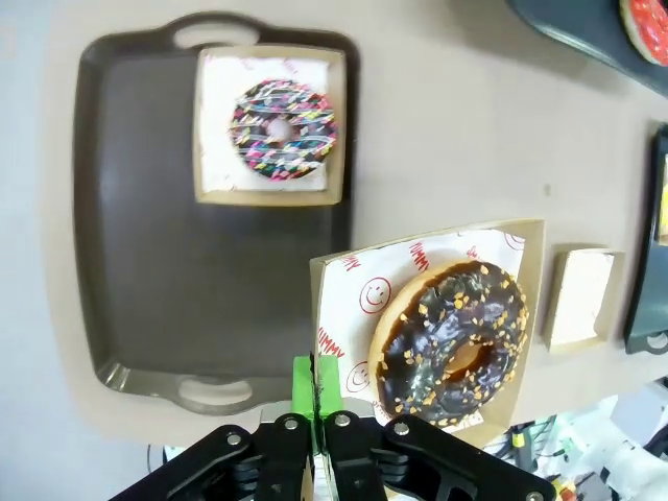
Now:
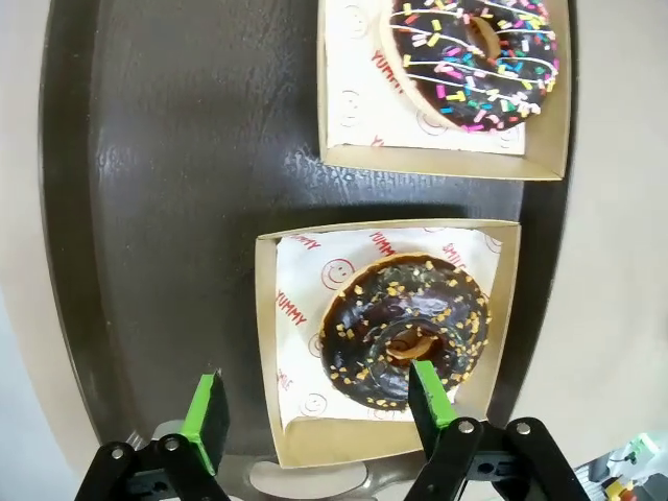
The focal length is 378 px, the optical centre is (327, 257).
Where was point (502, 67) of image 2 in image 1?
[287, 145]
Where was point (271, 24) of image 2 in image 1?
[184, 128]
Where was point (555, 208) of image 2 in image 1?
[346, 220]
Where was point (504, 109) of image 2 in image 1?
[287, 168]
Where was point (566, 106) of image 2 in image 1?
[339, 159]
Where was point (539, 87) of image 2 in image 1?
[311, 153]
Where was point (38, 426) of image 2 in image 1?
[51, 357]
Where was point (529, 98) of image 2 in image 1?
[308, 159]
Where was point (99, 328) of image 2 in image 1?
[97, 287]
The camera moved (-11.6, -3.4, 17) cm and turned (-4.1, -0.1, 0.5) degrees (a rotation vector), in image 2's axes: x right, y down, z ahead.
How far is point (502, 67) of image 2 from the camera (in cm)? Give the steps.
Same point in image 1: (287, 145)
Lens distortion: too large to triangulate
Estimated depth ~ 14.5 cm
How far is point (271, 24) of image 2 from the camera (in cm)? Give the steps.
Same point in image 1: (184, 128)
Lens distortion: too large to triangulate
Estimated depth ~ 16.6 cm
